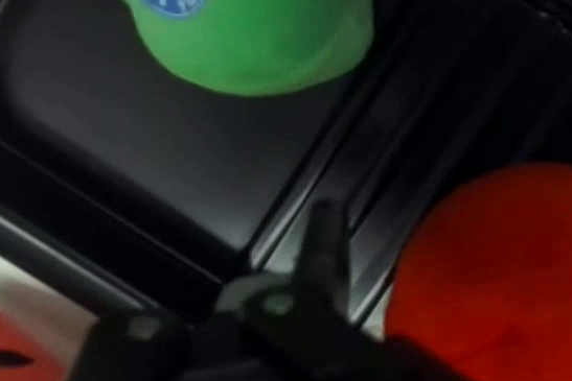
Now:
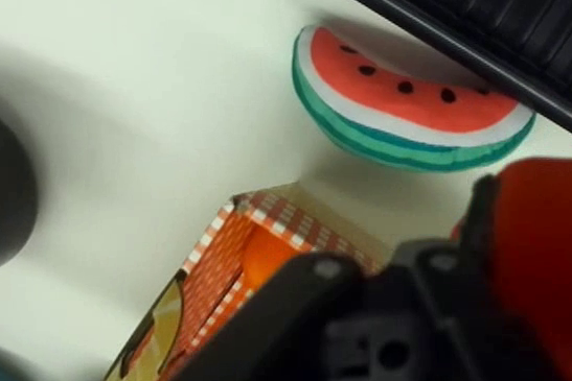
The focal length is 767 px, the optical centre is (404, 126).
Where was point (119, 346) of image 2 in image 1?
out of view
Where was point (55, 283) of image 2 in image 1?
out of view
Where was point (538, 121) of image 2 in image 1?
out of view
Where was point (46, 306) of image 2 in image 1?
out of view
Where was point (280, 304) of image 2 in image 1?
on the gripper
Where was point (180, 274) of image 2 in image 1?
out of view
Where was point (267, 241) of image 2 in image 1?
out of view
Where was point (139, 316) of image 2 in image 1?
out of view
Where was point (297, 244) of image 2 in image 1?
out of view
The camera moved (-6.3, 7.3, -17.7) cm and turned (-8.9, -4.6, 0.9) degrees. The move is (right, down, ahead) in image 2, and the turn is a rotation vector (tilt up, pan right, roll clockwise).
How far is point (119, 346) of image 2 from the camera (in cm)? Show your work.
Same point in image 1: out of view, so can't triangulate
Estimated depth ≈ 49.8 cm
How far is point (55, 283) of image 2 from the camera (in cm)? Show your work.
Same point in image 1: out of view, so can't triangulate
Estimated depth ≈ 48.9 cm
